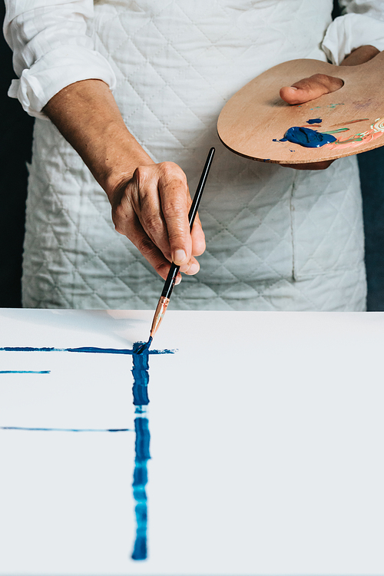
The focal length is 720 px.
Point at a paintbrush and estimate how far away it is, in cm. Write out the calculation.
Location: (174, 266)
Edge pixels: (142, 352), (213, 148)
Apparent size = √((213 − 142)² + (352 − 148)²) = 216 px
True size ≈ 19.5 cm
Depth = focal length × true size ÷ apparent size = 720 × 19.5 ÷ 216 = 65.0 cm
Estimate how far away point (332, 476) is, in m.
0.471
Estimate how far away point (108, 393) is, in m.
0.559
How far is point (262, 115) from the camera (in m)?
0.717
